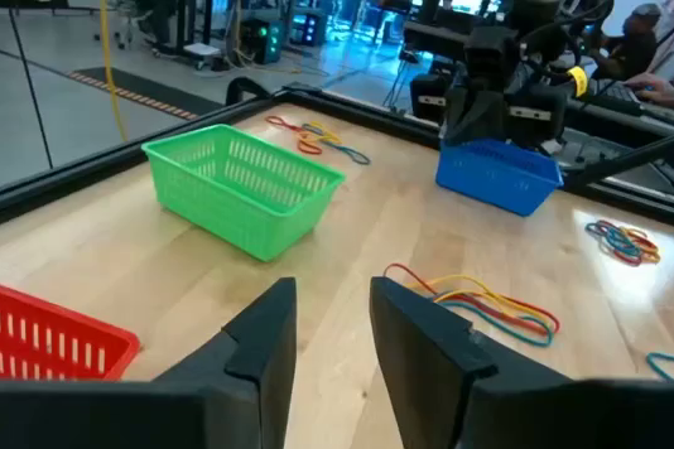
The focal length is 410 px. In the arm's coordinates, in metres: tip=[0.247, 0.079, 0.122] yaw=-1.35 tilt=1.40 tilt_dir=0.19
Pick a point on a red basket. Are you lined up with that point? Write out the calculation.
Red basket: at (1, 331)
Going straight down, the gripper lands: below the picture
Gap right in the picture ≈ -0.138 m
Gap up in the picture ≈ 0.062 m
Picture right, in the arm's axes = (cos(yaw), sin(yaw)) = (cos(-1.35), sin(-1.35)) = (0.219, -0.976)
Picture up, in the arm's axes = (-sin(yaw), cos(yaw)) = (0.976, 0.219)
Move = gap right · picture right + gap up · picture up = -0.138 · (0.219, -0.976) + 0.062 · (0.976, 0.219) = (0.030, 0.148) m
New position = tip + move = (0.247, 0.079) + (0.030, 0.148) = (0.277, 0.227) m
Length of the move = √(0.030² + 0.148²) = 0.151 m
Lined up (within 0.02 m)? 0.151 ≥ 0.02, so no
